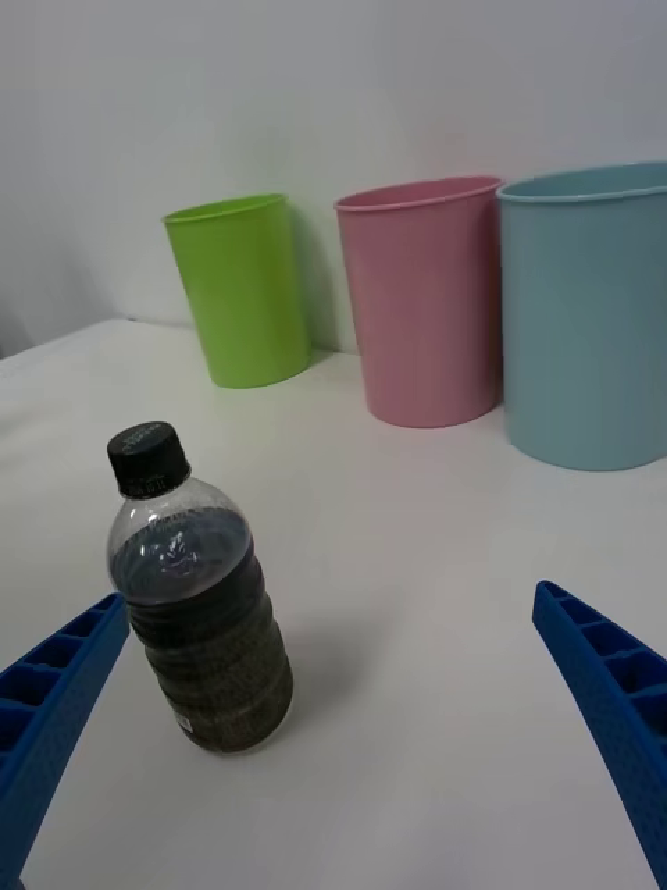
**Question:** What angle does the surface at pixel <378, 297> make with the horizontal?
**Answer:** Approx. 88°.

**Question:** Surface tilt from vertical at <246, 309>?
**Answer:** Approx. 1°.

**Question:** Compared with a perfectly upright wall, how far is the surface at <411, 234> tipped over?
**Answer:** Approx. 6°.

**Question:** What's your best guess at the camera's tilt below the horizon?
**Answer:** Approx. 29°.

